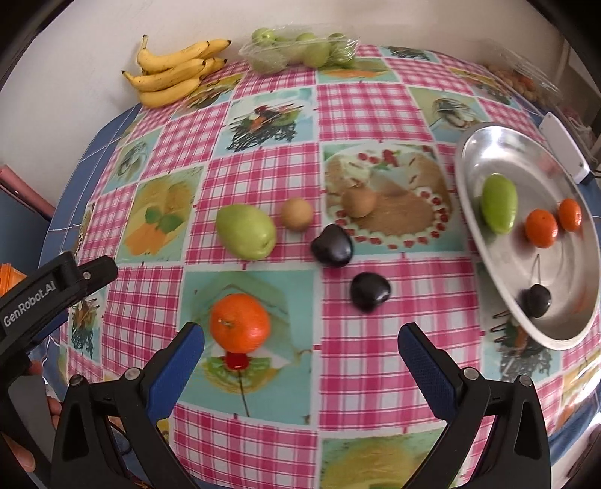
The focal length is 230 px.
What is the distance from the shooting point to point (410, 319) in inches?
5.64

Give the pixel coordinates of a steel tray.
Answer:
(488, 256)

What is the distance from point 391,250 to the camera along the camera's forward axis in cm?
16.3

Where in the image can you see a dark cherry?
(534,300)

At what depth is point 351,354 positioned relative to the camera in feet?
0.470

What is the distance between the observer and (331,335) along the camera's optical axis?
5.94 inches

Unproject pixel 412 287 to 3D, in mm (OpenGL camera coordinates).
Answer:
(81, -21, -150)

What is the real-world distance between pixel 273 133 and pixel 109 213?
0.872 ft

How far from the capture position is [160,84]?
0.949 ft

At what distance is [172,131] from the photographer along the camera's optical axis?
27.7 centimetres

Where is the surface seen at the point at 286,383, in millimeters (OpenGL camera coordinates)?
(-9, -87, -144)

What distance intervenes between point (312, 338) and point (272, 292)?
0.045 meters

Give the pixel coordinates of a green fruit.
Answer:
(499, 202)

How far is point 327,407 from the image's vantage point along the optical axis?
0.435 feet

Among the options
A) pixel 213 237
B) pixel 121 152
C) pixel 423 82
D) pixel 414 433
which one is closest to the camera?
pixel 414 433

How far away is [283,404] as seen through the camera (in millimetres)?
138

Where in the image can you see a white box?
(565, 150)

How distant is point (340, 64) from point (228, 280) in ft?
1.149

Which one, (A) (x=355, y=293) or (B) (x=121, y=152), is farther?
(B) (x=121, y=152)

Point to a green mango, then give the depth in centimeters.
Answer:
(246, 231), 15.2 centimeters

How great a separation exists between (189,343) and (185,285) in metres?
0.110

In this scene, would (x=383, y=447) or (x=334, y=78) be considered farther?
(x=334, y=78)
